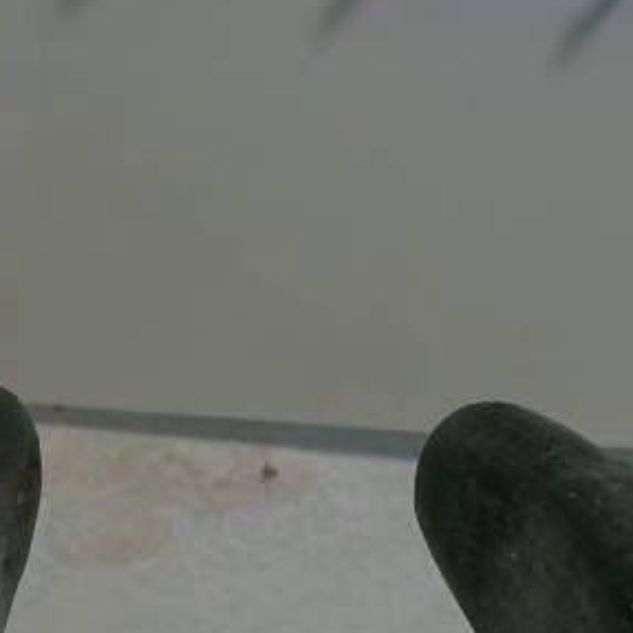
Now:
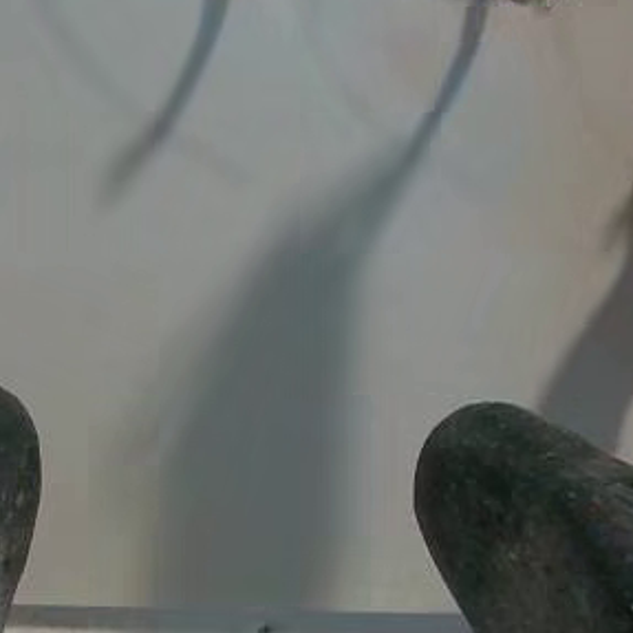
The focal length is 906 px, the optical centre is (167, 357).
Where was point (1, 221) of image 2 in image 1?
[227, 56]
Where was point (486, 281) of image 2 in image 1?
out of view
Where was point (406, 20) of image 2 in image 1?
out of view
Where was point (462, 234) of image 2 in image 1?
out of view
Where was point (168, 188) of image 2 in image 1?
[378, 26]
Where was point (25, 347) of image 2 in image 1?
[241, 174]
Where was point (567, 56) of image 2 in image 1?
out of view
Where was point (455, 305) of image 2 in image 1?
out of view
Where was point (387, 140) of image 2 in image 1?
out of view
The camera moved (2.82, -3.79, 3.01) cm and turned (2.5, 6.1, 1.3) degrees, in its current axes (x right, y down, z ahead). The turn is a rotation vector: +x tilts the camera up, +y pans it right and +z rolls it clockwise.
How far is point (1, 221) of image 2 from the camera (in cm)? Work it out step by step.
In image 1: (227, 56)
Lens distortion: small
Without the rotation = (227, 56) rotated by (-2.5, -6.1, -1.3) degrees = (124, 99)
Disparity in x = 124 - 1 = 123 px
Pixels from centre = 124 - 167 = -43 px
Depth = (focal length * move right - pixels from centre * move ahead) / disparity = (906 * 2.82 - (-43) * 3.01) / 123 = (2554.92 - (-129.43)) / 123 = 2684.35 / 123 = 21.8 cm
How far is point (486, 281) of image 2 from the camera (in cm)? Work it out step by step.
In image 1: out of view, so can't triangulate
Estimated depth ≈ 23.4 cm
